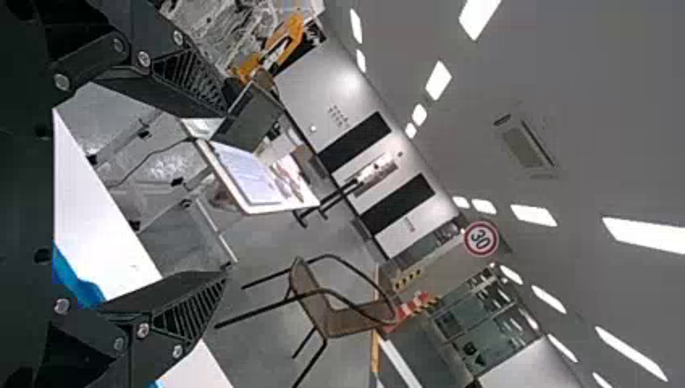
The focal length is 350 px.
From the viewpoint of this photo, pixel (640,351) is 4.66 m away.
Looking at pixel (446,272) and pixel (624,272), the one further back is pixel (446,272).
The photo places pixel (235,288) at a depth of 2.15 m.
From where the picture was taken, pixel (580,269) is about 4.77 m away.
From the lens, pixel (605,269) is about 4.14 m away.
